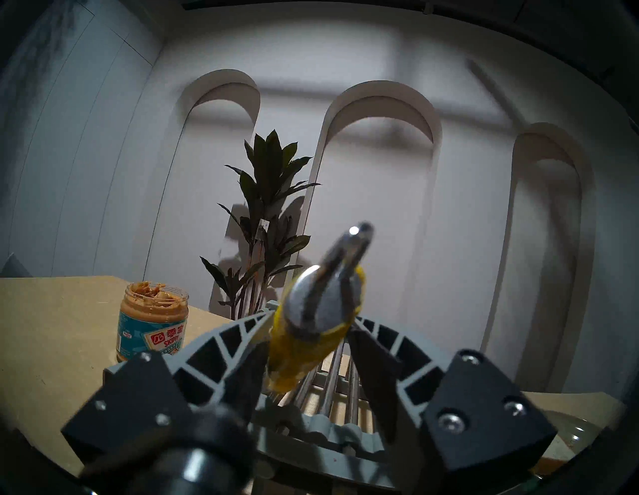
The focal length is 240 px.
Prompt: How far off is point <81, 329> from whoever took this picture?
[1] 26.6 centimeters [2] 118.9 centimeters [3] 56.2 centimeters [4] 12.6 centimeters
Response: [1] 26.6 centimeters

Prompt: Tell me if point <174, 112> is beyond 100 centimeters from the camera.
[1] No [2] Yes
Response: [2] Yes

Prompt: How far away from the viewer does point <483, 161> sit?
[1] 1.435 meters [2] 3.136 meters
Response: [1] 1.435 meters

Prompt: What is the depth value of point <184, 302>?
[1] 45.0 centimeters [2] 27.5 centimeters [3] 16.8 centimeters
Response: [2] 27.5 centimeters

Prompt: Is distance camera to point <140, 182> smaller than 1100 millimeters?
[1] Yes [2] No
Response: [2] No

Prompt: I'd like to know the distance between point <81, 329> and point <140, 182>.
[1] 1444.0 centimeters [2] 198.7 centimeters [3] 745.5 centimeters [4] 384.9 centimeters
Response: [2] 198.7 centimeters

